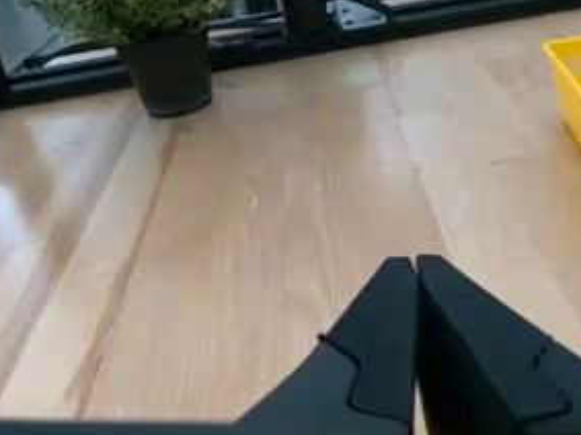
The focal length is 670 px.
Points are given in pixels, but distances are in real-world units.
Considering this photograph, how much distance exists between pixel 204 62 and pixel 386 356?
57.5 centimetres

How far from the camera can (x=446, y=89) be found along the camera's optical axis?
1.865 ft

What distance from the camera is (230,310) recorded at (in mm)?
366

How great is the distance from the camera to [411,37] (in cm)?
71.3

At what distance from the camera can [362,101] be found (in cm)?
58.3

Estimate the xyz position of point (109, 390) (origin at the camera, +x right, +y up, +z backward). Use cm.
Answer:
(-8.6, -8.3, -33.2)

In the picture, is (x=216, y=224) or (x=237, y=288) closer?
(x=237, y=288)

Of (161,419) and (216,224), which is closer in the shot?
(161,419)

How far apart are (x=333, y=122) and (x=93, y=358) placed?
28.6 cm

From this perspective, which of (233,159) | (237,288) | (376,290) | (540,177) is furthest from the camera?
(233,159)

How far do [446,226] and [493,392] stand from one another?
337 mm

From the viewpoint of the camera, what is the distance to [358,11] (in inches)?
29.07

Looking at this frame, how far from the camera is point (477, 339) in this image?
73 millimetres

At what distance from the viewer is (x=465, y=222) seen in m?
0.389

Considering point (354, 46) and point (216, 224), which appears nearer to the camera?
point (216, 224)

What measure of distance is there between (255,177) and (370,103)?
0.145 meters

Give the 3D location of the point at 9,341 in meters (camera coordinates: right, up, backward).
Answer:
(-0.154, -0.068, -0.383)

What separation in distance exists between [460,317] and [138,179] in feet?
1.563

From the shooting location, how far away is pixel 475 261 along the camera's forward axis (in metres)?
0.357

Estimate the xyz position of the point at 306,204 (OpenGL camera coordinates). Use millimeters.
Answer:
(12, 10, -446)

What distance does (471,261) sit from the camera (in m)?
0.358

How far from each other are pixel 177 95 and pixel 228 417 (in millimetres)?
375

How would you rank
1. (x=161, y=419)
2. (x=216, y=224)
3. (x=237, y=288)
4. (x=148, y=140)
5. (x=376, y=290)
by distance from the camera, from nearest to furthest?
(x=376, y=290)
(x=161, y=419)
(x=237, y=288)
(x=216, y=224)
(x=148, y=140)
